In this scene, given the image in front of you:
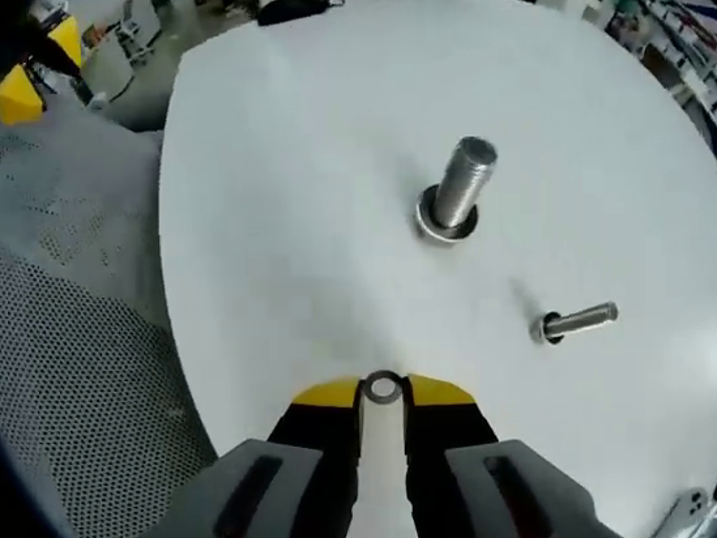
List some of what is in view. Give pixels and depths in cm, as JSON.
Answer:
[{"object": "thinner stud", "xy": [577, 321], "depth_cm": 10.3}, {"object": "thick threaded stud", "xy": [461, 182], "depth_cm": 10.9}, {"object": "small metal washer", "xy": [383, 388], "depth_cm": 13.0}, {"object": "white round table", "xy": [301, 178], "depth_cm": 17.7}]

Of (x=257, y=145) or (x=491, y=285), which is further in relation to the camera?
(x=257, y=145)

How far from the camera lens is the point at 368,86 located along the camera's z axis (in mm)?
206

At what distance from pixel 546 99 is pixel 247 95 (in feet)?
1.007

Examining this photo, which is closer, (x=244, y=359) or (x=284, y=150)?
(x=244, y=359)

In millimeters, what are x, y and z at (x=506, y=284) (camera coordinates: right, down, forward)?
(87, 10, 148)

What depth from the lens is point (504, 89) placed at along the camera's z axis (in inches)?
8.01

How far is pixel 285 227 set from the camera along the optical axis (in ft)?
0.546

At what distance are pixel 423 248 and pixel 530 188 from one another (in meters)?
0.098

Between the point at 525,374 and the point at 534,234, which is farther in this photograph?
the point at 534,234

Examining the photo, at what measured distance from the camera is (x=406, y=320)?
0.146m

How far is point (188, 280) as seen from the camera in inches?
6.31

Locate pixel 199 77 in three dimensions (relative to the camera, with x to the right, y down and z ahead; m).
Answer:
(-0.206, -0.237, 0.244)

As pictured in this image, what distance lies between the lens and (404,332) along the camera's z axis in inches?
5.67

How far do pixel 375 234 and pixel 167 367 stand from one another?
0.167 meters

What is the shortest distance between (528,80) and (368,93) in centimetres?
18.9

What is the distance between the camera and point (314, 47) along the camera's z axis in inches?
9.37

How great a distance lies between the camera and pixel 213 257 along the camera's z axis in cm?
16.4
